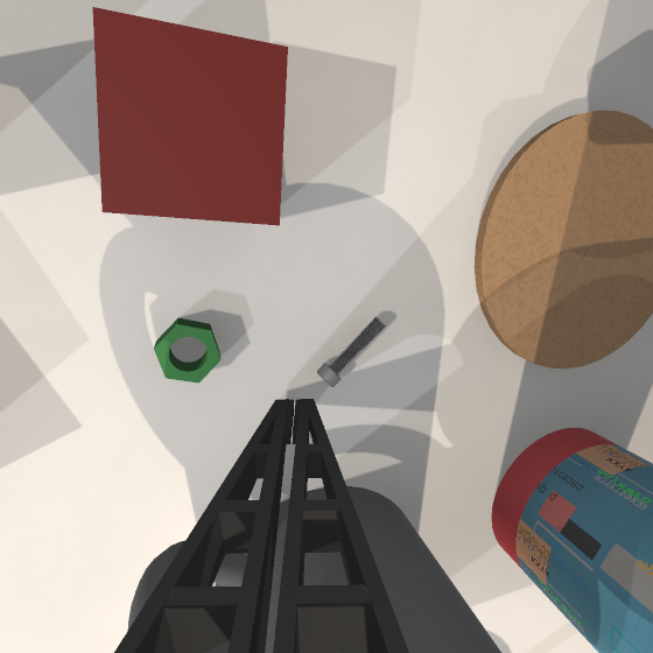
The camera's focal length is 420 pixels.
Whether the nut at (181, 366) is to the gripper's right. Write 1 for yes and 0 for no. 0
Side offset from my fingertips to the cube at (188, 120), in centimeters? Left: 1.7 cm
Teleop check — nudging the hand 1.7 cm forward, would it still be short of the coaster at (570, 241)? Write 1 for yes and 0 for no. 1
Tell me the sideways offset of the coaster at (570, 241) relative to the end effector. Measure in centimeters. Right: 10.0 cm
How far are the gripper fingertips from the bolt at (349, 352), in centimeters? 2.4 cm
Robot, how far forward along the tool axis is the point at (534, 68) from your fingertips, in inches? 1.8 in
